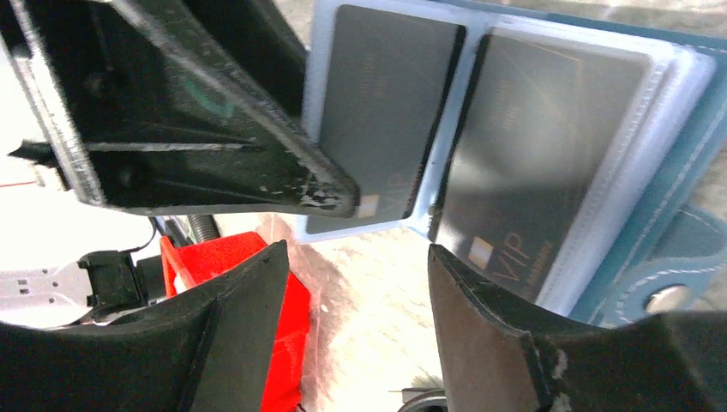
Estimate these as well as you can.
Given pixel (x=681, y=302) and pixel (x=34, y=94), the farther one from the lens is pixel (x=34, y=94).
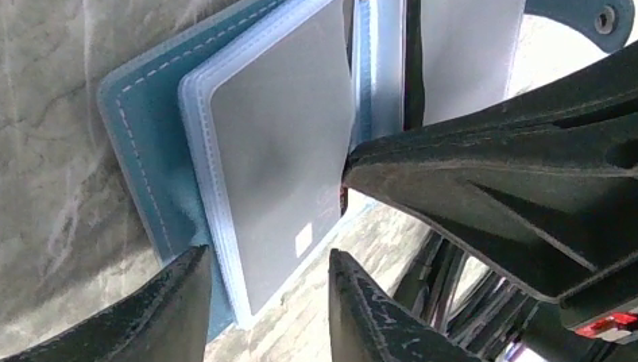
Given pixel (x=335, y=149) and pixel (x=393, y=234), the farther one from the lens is pixel (x=393, y=234).
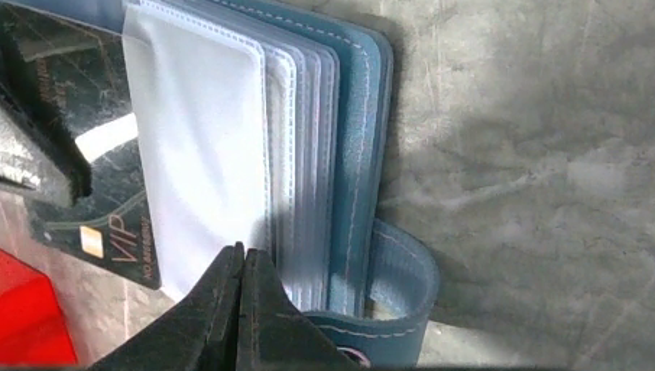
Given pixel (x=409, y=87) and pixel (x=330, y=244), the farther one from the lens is pixel (x=330, y=244).
